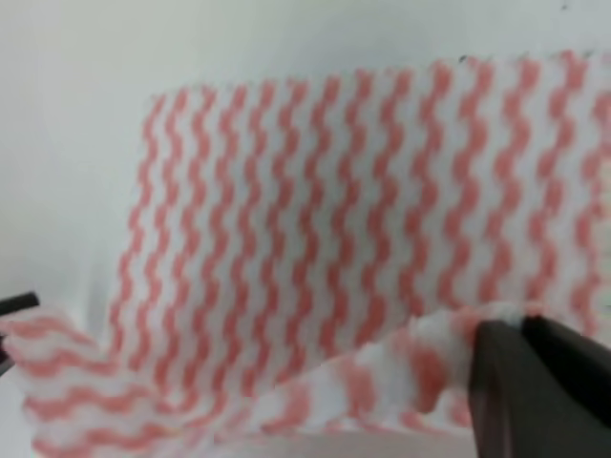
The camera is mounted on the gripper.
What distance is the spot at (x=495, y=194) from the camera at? around 19.3 cm
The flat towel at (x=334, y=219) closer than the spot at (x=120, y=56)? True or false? true
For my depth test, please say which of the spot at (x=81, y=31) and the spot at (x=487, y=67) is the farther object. the spot at (x=81, y=31)
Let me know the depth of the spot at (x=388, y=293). around 19.6 cm
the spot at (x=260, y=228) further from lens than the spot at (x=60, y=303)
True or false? false
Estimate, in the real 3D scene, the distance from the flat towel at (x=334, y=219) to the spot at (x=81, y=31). around 17.0 cm
